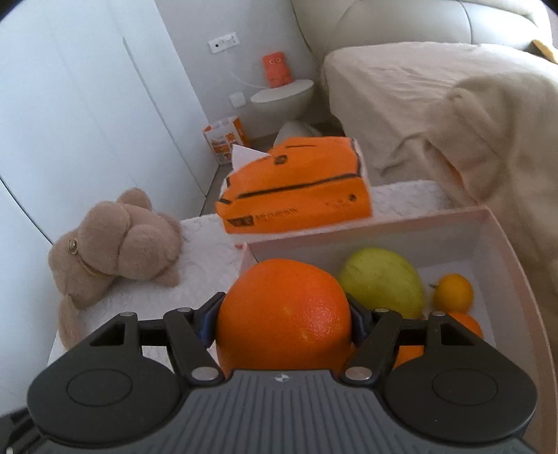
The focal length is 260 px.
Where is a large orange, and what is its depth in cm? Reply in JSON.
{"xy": [283, 314], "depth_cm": 9.2}
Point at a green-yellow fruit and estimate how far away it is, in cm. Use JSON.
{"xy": [380, 283], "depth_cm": 15.9}
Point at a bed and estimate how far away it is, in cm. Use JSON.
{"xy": [436, 87], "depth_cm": 40.7}
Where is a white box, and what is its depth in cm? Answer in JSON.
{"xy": [366, 234], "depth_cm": 18.2}
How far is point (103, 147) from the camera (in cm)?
68.4
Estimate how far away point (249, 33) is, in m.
1.081
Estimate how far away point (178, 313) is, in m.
0.091
